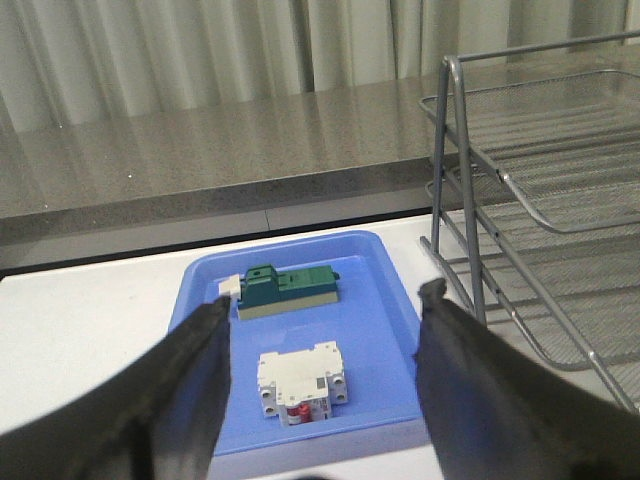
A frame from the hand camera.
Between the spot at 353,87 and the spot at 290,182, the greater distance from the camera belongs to the spot at 353,87.
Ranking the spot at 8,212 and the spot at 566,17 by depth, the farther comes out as the spot at 566,17.
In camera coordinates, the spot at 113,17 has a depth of 44 inches.
